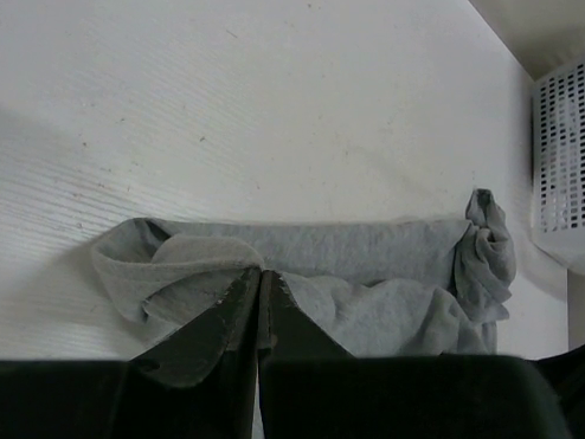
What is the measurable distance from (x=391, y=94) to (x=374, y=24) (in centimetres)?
7.1

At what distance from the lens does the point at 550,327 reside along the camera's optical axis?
0.693 m

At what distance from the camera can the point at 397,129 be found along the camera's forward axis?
0.469m

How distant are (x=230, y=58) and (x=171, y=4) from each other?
0.173ft

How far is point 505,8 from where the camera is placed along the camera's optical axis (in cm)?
67.0

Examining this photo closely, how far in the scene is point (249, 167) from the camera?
33.1 centimetres

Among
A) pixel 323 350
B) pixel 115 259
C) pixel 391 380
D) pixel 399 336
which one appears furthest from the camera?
pixel 399 336

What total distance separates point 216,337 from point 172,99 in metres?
0.237

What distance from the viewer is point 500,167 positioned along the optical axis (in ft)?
2.065

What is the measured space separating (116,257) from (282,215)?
0.437ft

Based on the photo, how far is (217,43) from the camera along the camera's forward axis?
32.4 centimetres

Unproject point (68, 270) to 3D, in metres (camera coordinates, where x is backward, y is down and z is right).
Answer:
(-0.238, 0.027, -0.118)

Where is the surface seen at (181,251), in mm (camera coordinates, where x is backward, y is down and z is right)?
(-261, 18, -63)

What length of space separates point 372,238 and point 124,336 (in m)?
0.229

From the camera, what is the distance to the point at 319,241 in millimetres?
365

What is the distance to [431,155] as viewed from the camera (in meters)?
0.508

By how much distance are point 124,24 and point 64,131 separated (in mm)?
81

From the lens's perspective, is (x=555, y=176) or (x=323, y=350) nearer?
(x=323, y=350)

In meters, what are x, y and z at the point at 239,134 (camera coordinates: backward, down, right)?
(-0.329, -0.060, -0.038)

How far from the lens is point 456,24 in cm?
58.9

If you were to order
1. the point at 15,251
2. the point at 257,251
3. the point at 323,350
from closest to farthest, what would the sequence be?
the point at 323,350, the point at 15,251, the point at 257,251

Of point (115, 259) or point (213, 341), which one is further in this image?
point (115, 259)

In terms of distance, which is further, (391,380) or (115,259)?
(115,259)
